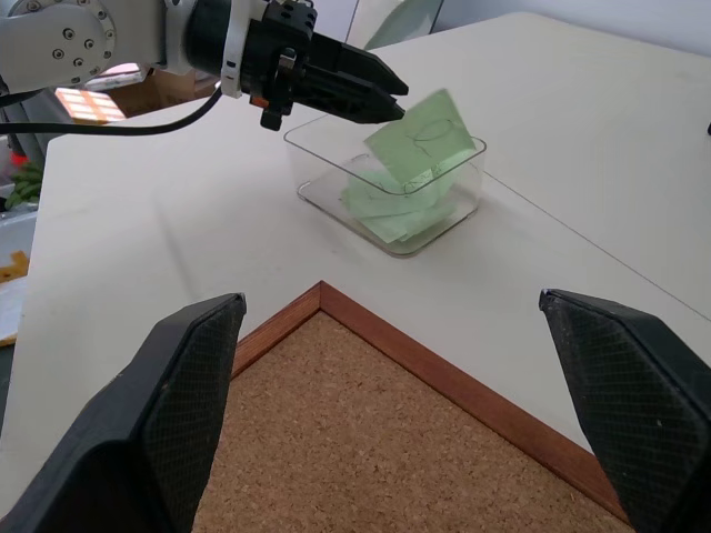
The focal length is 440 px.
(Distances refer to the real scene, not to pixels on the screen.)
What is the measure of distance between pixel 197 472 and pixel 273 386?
0.17m

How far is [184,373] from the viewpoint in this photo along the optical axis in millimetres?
68

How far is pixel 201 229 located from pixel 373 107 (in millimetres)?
178

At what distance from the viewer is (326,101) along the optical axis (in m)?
0.29

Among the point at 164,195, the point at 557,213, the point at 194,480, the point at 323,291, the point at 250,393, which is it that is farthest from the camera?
the point at 164,195

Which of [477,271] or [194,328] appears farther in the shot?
[477,271]

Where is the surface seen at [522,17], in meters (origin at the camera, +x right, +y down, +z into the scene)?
(0.310, -0.450, 0.781)

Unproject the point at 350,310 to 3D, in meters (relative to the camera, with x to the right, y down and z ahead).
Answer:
(0.000, 0.027, 0.268)

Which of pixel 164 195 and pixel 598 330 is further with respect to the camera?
pixel 164 195

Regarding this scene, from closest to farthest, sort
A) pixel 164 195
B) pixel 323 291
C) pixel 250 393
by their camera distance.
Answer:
pixel 250 393, pixel 323 291, pixel 164 195

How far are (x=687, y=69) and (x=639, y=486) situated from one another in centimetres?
65.5

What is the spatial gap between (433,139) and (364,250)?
0.316 ft

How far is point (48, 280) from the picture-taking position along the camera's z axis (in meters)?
0.33

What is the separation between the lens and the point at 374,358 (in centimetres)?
24.2

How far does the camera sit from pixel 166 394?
0.204 feet

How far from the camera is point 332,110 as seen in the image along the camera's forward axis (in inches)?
11.71

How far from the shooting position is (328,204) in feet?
1.25

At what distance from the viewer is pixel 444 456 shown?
7.80 inches

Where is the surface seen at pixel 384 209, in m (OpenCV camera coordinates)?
(0.026, -0.044, 0.338)

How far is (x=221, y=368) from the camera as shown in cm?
8.5

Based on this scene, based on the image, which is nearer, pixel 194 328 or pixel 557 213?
pixel 194 328

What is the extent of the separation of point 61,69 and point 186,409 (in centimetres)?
26.7

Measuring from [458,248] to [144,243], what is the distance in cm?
25.3
